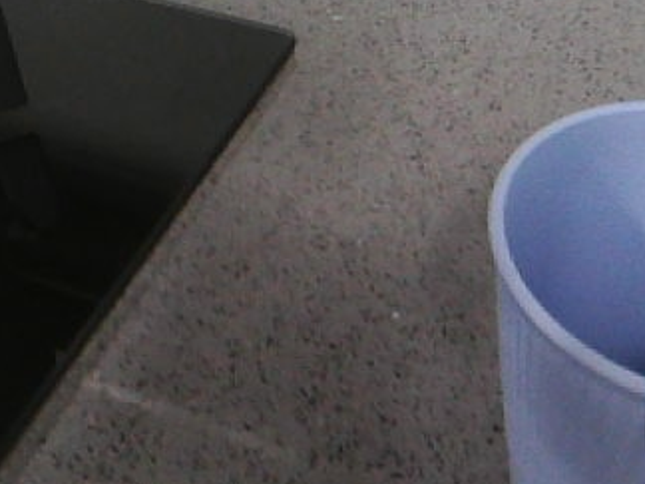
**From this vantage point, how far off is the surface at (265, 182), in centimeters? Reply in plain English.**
Looking through the camera, the surface at (265, 182) is about 36.5 cm away.

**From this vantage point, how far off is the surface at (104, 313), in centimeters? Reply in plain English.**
Looking through the camera, the surface at (104, 313) is about 32.4 cm away.

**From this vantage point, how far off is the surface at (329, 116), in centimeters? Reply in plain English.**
Looking through the camera, the surface at (329, 116) is about 38.7 cm away.

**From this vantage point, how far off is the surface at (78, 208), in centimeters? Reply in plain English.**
Looking through the camera, the surface at (78, 208) is about 35.1 cm away.

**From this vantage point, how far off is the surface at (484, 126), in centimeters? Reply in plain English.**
Looking through the camera, the surface at (484, 126) is about 38.0 cm away.

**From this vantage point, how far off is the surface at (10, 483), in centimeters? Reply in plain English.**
Looking through the camera, the surface at (10, 483) is about 29.0 cm away.

